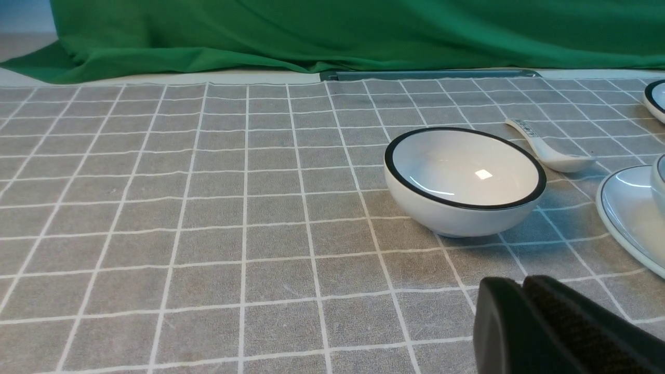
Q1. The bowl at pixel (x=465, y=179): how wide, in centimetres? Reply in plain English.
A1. The real width of the bowl at pixel (x=465, y=179) is roughly 10.8 cm.

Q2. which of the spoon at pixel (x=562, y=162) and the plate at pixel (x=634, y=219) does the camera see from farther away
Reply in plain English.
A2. Between the spoon at pixel (x=562, y=162) and the plate at pixel (x=634, y=219), the object deeper in the scene is the spoon.

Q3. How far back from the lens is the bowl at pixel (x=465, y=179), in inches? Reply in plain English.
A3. From where the picture was taken, the bowl at pixel (x=465, y=179) is about 14.5 in away.

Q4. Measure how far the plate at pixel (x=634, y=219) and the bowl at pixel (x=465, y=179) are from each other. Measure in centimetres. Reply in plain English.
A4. The real-world distance between the plate at pixel (x=634, y=219) and the bowl at pixel (x=465, y=179) is approximately 13.2 cm.

